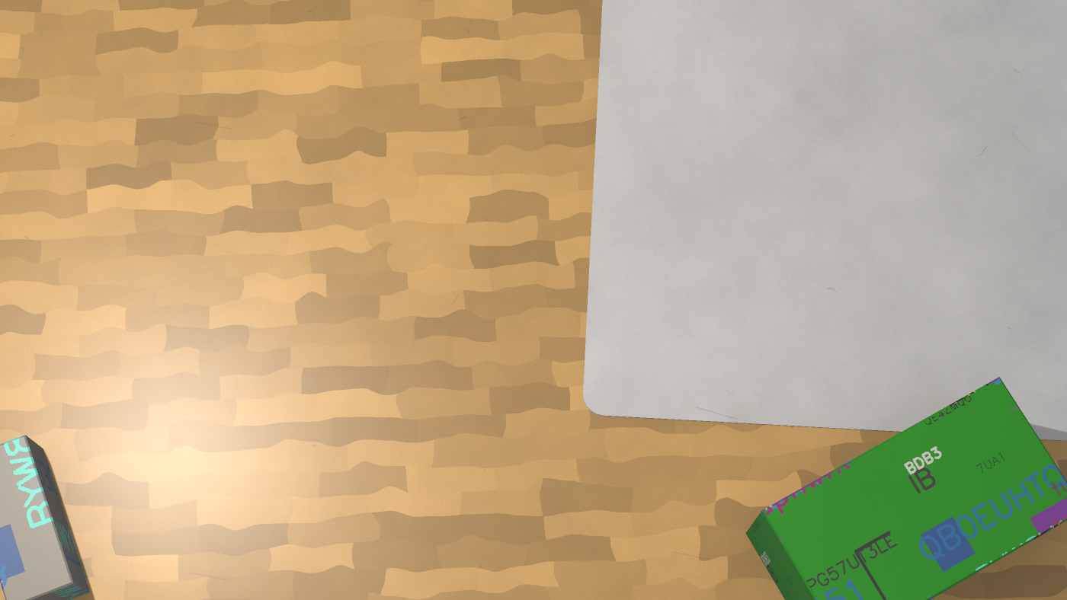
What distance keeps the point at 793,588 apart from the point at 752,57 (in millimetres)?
278

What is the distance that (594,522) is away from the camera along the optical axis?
2.914 feet

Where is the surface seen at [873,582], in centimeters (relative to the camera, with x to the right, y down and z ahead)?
(14.9, 12.3, 81.3)

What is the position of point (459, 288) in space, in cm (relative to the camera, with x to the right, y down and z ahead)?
(-3.6, -0.6, 92.0)

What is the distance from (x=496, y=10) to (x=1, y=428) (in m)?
0.33

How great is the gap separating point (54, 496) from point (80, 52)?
0.23 meters

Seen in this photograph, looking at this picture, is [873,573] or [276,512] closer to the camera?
[873,573]

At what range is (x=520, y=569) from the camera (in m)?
0.88

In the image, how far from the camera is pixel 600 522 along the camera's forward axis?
2.914 ft

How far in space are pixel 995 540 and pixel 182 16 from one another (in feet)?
1.58

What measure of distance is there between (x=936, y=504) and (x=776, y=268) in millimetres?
157

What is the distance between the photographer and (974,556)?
0.82 meters

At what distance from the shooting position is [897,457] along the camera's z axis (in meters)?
0.83

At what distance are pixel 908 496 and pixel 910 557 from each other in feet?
0.09

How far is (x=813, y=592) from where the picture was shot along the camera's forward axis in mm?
812

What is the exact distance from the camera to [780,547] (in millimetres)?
825

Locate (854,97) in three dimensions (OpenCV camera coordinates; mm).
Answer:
(164, -104, 948)

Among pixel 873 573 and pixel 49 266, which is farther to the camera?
pixel 49 266

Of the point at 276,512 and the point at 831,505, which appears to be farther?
the point at 276,512

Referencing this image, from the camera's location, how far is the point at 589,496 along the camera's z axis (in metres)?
0.89

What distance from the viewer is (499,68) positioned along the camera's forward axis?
0.95m
